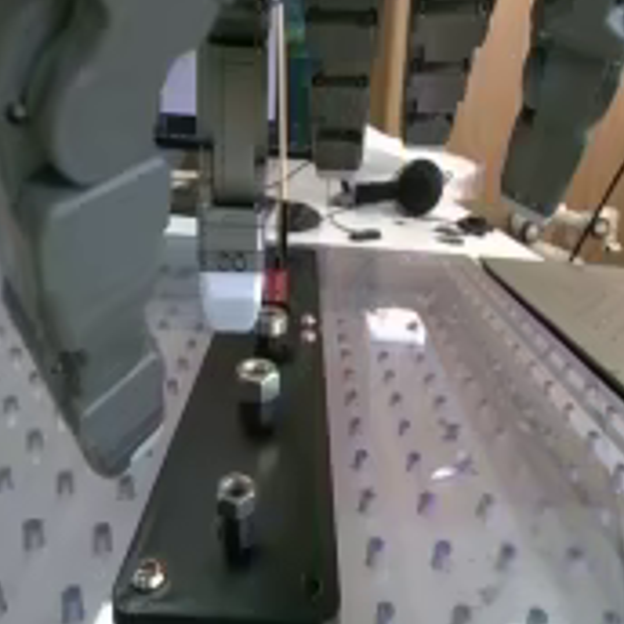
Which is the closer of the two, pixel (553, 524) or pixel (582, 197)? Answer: Pixel (553, 524).
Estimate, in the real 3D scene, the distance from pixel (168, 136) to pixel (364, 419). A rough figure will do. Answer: Around 106 cm.
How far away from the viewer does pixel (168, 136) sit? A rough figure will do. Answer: Around 118 cm.
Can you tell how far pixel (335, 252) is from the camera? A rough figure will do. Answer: Around 55 cm.
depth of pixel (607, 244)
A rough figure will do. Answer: Around 254 cm.
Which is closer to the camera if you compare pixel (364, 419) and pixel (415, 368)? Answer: Pixel (364, 419).
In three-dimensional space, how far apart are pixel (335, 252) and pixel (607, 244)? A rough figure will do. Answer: Around 251 cm.
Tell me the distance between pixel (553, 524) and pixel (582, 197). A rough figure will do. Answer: Around 295 cm.
